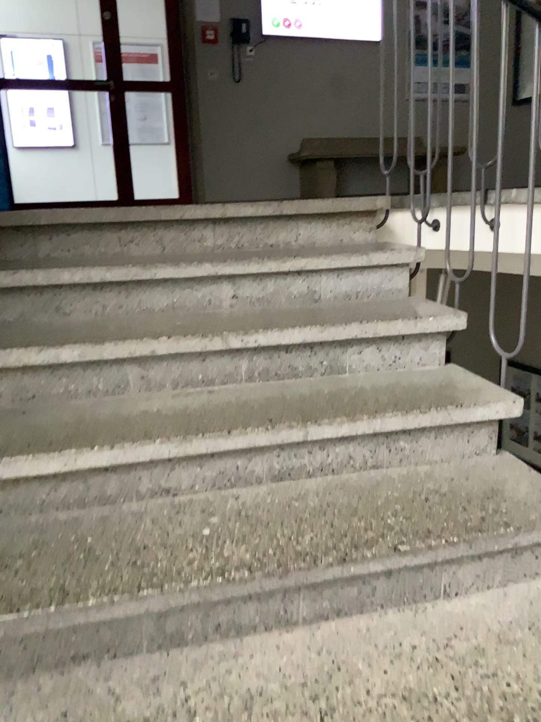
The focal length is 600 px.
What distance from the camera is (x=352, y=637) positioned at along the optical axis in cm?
117

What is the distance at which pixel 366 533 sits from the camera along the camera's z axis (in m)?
1.24

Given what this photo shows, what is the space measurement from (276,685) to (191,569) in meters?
0.25

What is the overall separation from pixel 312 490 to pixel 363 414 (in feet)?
0.72

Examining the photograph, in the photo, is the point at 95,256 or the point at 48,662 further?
the point at 95,256

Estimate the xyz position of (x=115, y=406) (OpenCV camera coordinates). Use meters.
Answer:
(-0.40, 0.14, 1.58)

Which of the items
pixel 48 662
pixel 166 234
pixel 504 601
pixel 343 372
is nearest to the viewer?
pixel 48 662

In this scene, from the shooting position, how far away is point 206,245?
6.95 feet

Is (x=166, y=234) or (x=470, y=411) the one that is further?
(x=166, y=234)

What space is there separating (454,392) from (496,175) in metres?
0.57

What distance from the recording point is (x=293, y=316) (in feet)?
5.95

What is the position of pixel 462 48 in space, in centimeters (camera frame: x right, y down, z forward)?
(60, -95, 188)

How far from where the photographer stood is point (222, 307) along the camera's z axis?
1.84 metres

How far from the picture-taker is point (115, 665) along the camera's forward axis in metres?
1.12

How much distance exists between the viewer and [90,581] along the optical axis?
1.11m

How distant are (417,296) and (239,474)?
901 mm

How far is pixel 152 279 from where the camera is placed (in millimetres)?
1865

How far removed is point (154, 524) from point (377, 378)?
746mm

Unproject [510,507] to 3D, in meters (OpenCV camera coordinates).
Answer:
(0.53, 0.34, 1.33)

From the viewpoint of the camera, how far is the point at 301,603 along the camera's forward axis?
1.18 metres

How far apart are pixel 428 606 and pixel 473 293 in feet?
2.79

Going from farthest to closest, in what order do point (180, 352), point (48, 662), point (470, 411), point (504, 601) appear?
point (180, 352), point (470, 411), point (504, 601), point (48, 662)

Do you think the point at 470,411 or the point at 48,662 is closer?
the point at 48,662
